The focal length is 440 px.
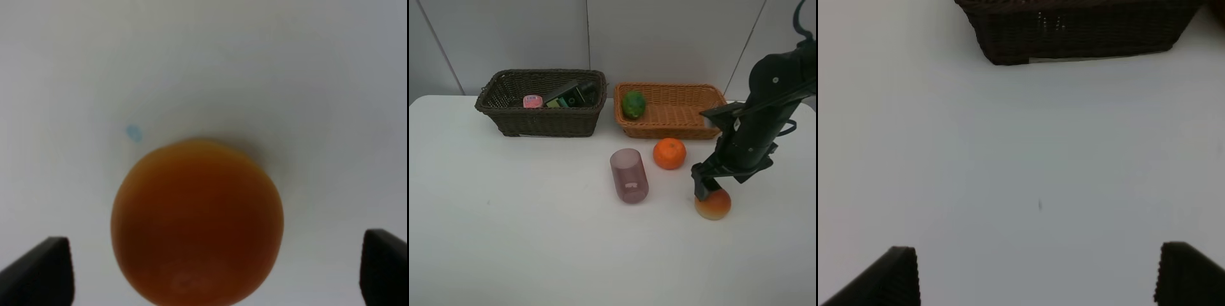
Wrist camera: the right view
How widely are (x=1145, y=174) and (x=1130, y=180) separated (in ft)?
0.057

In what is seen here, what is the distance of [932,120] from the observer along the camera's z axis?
1.626 ft

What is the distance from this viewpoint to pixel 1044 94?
1.703ft

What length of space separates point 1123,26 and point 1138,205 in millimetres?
211

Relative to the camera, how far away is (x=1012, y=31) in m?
0.500

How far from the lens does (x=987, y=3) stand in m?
0.462

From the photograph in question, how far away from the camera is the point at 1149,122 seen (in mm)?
495

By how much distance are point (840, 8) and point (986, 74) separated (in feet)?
0.782

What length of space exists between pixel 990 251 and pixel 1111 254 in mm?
110

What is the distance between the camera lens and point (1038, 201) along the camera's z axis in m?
0.436

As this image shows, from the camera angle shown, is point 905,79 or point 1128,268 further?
point 905,79

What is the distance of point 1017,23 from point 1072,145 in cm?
14.8

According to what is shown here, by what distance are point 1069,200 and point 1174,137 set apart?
0.142m

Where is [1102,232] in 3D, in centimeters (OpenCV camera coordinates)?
(7.6, 7.4, 41.6)

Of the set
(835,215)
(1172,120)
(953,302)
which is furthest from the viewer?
(1172,120)

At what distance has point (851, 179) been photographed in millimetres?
449

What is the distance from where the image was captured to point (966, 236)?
16.28 inches

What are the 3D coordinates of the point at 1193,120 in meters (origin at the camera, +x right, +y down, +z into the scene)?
(0.192, -0.036, 0.498)

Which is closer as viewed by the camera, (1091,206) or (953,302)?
(953,302)

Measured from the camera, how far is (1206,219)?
0.425 meters

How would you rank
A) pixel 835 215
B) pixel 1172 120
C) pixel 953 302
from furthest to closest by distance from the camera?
pixel 1172 120 → pixel 835 215 → pixel 953 302

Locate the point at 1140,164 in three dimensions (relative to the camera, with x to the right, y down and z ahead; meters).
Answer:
(0.123, 0.012, 0.462)

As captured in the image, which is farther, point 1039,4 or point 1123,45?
point 1123,45
